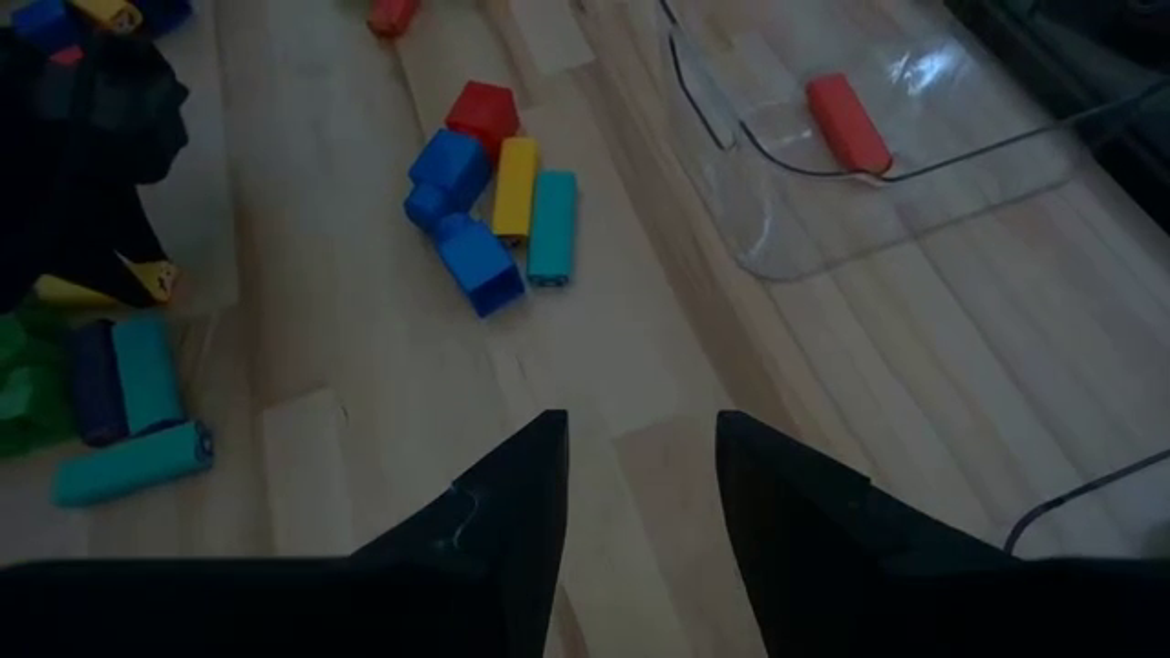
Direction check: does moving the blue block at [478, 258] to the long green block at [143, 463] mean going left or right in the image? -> left
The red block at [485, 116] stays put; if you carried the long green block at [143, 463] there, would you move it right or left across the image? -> right
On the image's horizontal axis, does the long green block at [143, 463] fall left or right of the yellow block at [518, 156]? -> left
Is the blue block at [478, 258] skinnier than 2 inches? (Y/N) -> Y
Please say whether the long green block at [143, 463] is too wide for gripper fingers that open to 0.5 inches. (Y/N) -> Y
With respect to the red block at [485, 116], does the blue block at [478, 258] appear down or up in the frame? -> down
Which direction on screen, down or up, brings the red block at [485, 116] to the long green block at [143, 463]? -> down
